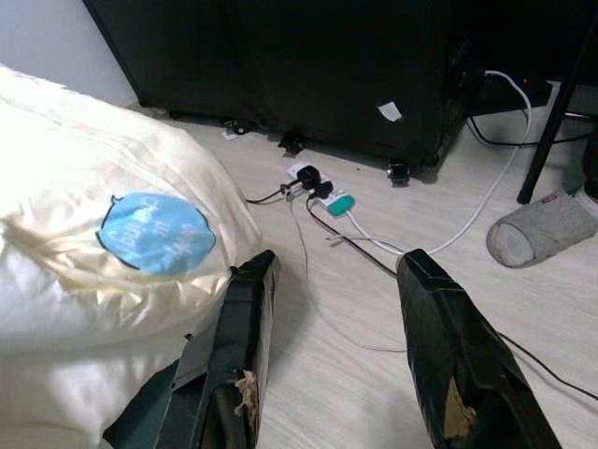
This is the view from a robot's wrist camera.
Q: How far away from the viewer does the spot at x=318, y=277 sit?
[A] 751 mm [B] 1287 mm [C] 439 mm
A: A
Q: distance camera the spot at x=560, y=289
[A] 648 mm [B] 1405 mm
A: A
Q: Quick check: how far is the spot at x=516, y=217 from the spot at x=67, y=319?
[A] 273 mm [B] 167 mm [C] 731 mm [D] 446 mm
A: C
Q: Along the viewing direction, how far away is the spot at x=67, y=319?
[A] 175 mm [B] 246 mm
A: B
